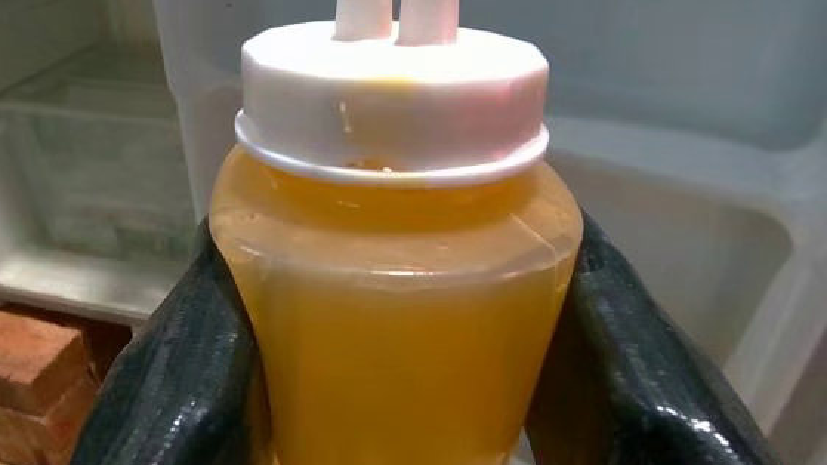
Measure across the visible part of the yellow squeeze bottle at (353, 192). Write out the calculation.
Real span ~ 4.3 cm
Opposite edges: (213, 192), (568, 192)
Apparent span = 568 - 213 = 355 px
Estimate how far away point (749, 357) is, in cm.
26.4
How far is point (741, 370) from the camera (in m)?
0.270
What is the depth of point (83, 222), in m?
0.820
